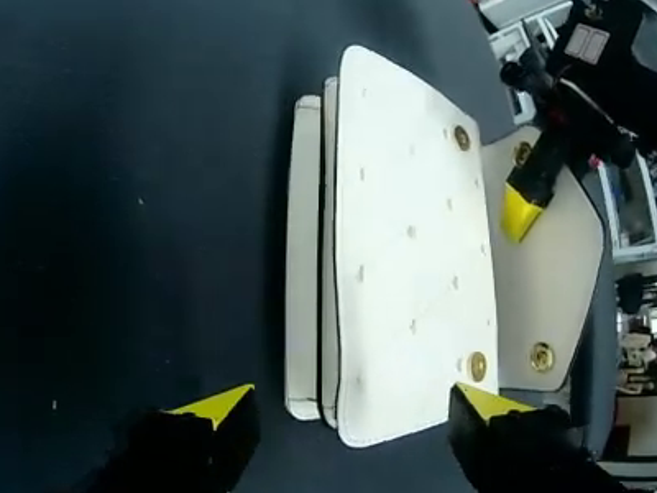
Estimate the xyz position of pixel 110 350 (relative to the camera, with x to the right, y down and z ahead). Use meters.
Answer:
(-0.097, 0.044, 0.127)

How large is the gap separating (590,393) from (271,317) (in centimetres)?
99.4

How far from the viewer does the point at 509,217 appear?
21.6 centimetres

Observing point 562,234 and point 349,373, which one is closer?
point 349,373

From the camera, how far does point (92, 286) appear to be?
127 millimetres

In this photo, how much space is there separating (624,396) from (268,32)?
5.396 m

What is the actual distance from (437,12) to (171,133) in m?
0.430

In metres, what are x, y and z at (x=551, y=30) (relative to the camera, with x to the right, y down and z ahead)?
(2.146, -2.194, 2.426)

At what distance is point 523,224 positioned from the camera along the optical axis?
208 millimetres

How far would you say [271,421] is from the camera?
167mm

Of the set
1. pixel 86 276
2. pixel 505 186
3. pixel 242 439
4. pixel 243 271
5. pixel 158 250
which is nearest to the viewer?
pixel 242 439

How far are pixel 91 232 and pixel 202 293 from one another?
0.203ft

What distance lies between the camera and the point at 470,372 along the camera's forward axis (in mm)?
178

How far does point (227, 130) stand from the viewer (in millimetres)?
180

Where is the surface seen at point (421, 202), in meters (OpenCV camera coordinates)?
(0.048, -0.023, 0.176)

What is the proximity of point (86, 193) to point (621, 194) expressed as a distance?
3207 mm

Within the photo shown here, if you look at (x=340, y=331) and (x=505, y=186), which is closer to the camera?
(x=340, y=331)

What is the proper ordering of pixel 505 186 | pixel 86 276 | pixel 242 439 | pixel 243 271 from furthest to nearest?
pixel 505 186 > pixel 243 271 > pixel 86 276 > pixel 242 439

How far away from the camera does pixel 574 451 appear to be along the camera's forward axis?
0.055m

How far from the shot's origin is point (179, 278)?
15.3 cm

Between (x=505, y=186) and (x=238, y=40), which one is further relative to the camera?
(x=505, y=186)

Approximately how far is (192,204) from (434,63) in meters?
0.321

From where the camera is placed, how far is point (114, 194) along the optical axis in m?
0.138
